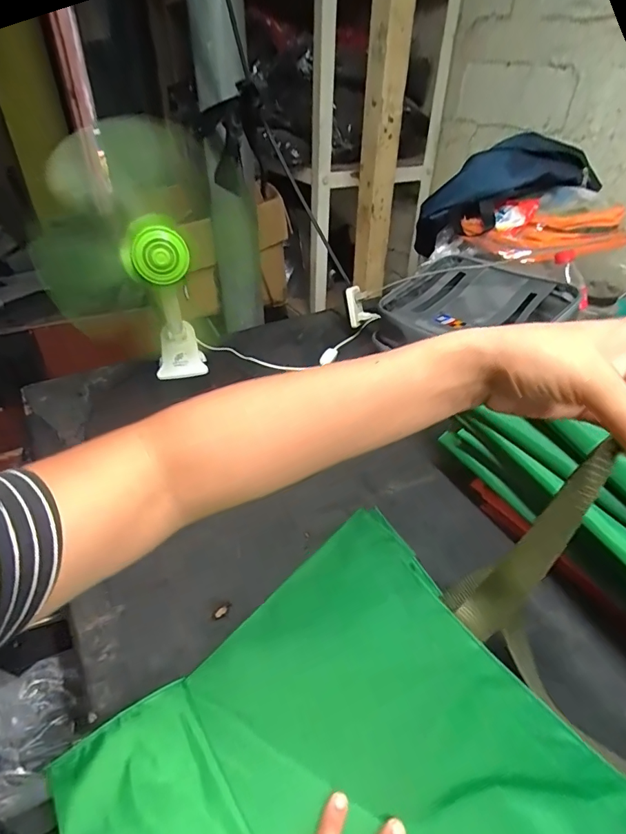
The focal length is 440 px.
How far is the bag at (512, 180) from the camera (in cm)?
86.0
